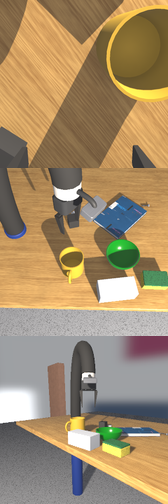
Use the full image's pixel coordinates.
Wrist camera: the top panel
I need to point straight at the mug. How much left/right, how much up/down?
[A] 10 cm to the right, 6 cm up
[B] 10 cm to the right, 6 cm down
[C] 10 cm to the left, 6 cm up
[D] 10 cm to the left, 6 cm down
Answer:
A
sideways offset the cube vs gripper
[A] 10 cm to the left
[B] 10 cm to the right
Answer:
A
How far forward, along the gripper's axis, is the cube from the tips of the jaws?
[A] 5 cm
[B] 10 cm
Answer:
B
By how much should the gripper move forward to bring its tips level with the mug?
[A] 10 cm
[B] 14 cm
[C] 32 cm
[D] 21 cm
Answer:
B
